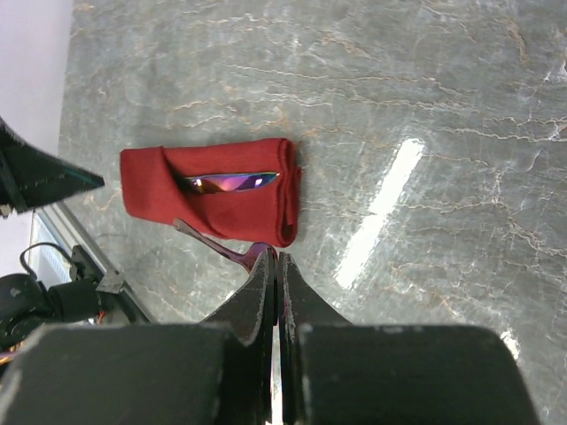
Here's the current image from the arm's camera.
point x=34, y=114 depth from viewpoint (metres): 0.63
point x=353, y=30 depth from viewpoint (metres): 0.25
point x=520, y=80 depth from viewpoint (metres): 0.19
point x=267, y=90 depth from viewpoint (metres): 0.31
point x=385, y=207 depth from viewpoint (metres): 0.25
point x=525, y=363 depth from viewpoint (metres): 0.21
